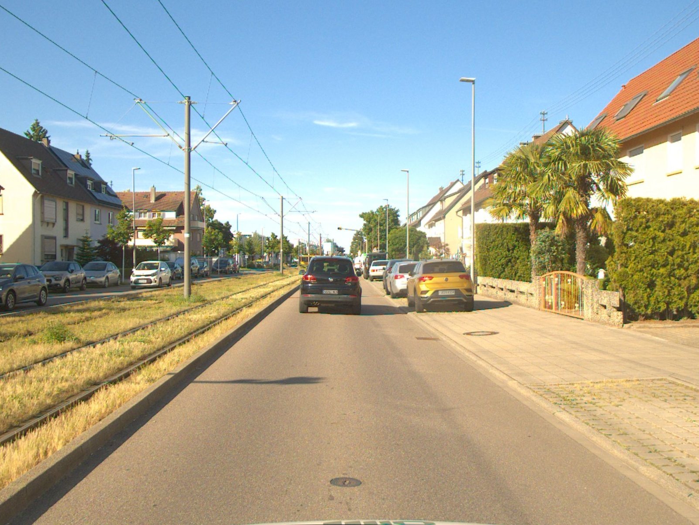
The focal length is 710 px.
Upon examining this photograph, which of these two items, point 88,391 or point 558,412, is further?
point 88,391

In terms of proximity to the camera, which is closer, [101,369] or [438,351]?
[101,369]

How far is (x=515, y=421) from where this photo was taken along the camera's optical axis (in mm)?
6856

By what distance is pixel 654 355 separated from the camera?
11.1 metres

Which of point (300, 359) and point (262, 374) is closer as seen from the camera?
point (262, 374)

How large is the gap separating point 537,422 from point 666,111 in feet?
72.0

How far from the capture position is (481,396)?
327 inches

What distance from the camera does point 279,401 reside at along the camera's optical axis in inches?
305

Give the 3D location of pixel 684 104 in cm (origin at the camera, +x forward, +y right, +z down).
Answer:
(2407, 1140, -510)

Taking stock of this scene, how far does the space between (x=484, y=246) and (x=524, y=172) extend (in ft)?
11.8

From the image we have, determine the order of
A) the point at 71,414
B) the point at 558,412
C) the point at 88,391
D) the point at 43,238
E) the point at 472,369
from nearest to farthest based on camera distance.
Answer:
1. the point at 71,414
2. the point at 558,412
3. the point at 88,391
4. the point at 472,369
5. the point at 43,238

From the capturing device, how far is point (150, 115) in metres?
25.8

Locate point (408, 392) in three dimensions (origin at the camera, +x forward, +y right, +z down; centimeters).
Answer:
(850, 71, 148)

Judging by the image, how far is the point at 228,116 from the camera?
25.9 m

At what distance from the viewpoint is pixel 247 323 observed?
15.8m

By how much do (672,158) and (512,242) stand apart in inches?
260

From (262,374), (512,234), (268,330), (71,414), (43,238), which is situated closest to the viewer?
(71,414)

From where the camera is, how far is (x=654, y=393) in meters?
8.07

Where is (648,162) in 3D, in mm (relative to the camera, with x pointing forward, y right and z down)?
(27133, 11462, -3654)

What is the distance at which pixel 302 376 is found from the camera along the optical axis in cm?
935

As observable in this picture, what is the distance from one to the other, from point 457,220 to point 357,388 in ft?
236

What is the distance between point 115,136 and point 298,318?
11.7 meters

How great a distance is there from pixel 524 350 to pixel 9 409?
26.8ft
